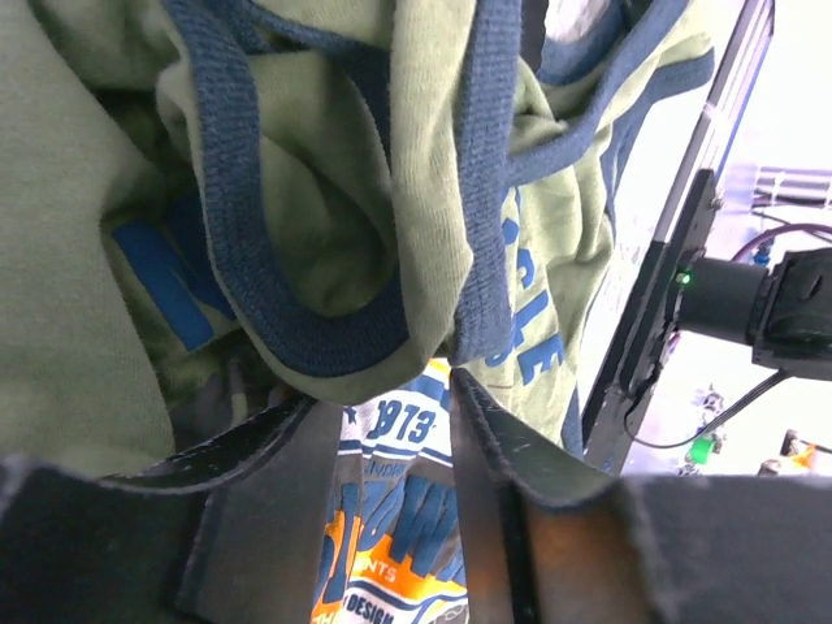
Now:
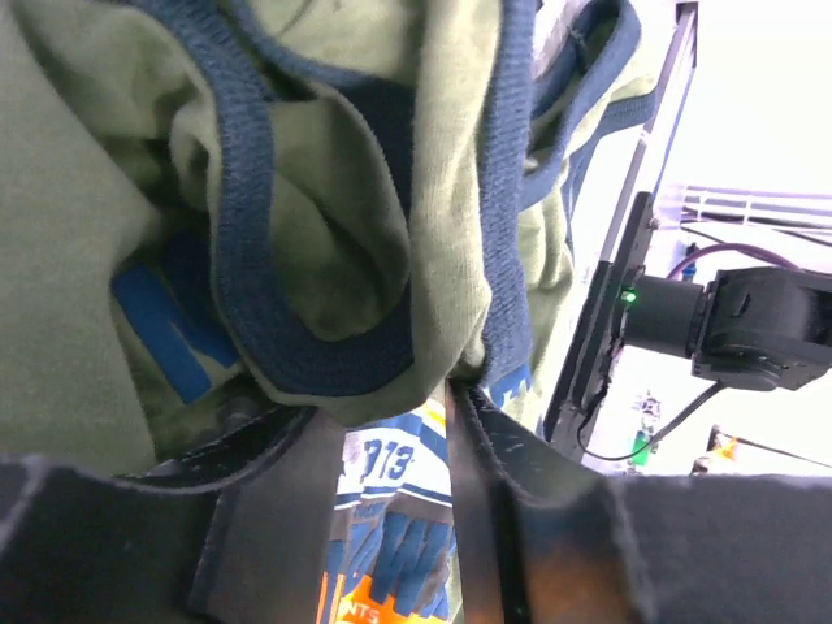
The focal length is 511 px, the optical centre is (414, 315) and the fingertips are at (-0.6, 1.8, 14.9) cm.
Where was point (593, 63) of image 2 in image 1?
[638, 20]
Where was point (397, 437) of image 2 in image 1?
[417, 400]
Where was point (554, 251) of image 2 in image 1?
[591, 222]
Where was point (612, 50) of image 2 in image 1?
[661, 5]
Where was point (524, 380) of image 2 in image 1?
[556, 353]
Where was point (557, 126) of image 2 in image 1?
[594, 89]
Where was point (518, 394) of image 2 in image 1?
[549, 367]
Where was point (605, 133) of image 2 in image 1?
[655, 99]
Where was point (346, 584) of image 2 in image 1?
[363, 536]
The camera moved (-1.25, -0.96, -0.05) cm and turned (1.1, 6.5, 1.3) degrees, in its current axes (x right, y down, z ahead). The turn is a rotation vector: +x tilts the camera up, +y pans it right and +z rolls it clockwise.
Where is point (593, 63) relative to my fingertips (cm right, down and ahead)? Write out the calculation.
Same point in image 1: (638, 20)
Lens distortion: small
With the camera's turn undone = (638, 20) rotated by (-1.1, -6.5, -1.3) degrees = (564, 40)
Parallax in x = 564 - 593 = -29 px
Pixels from centre = 564 - 414 = 150 px
Depth = (focal length * move right - pixels from centre * move ahead) / parallax = (511 * (-1.25) - 150 * (-0.05)) / (-29) = (-638.75 - (-7.5)) / (-29) = -631.25 / (-29) = 21.8 cm
Right of the camera ~ 7.8 cm
Down from the camera ~ -10.9 cm
From the fingertips = (right, down, depth) - fingertips = (7.8, -10.9, 21.8) - (-0.6, 1.8, 14.9) = (8.4, -12.7, 6.9) cm
Would closing now pinch that exact spot? no
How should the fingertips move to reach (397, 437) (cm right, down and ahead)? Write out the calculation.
Same point in image 1: (417, 400)
Lens distortion: small
With the camera's turn undone = (417, 400) rotated by (-1.1, -6.5, -1.3) degrees = (361, 411)
Parallax in x = 361 - 397 = -36 px
Pixels from centre = 361 - 414 = -53 px
Depth = (focal length * move right - pixels from centre * move ahead) / parallax = (511 * (-1.25) - (-53) * (-0.05)) / (-36) = (-638.75 - 2.65) / (-36) = -641.4 / (-36) = 17.8 cm
Right of the camera = (x - centre x) * depth / focal length = (397 - 414) * 17.8 / 511 = -0.6 cm
Down from the camera = (y - centre y) * depth / focal length = (437 - 315) * 17.8 / 511 = 4.2 cm
From the fingertips = (right, down, depth) - fingertips = (-0.6, 4.2, 17.8) - (-0.6, 1.8, 14.9) = (0.0, 2.4, 2.9) cm
Would closing now pinch that exact spot? no
